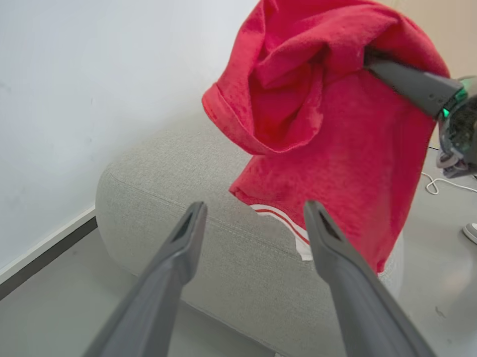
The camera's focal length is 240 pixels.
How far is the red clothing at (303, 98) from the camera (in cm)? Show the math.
True span ≈ 16.5 cm
Endpoints: (229, 60), (423, 160)
Span in pixels = √((423 − 229)² + (160 − 60)²) = 218 px
Distance from the camera = focal length × true span ÷ span in pixels = 240 × 16.5 ÷ 218 = 18.2 cm
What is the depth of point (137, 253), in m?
0.442
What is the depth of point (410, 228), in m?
0.891
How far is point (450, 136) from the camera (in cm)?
15.7
